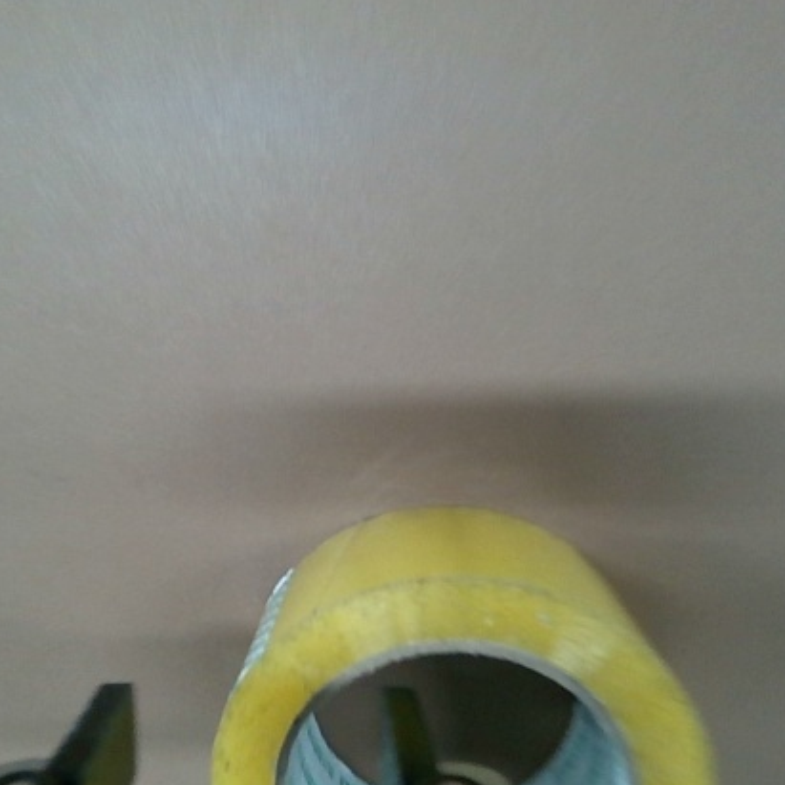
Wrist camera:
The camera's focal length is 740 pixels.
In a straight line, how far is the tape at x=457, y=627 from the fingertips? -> approx. 5.3 cm
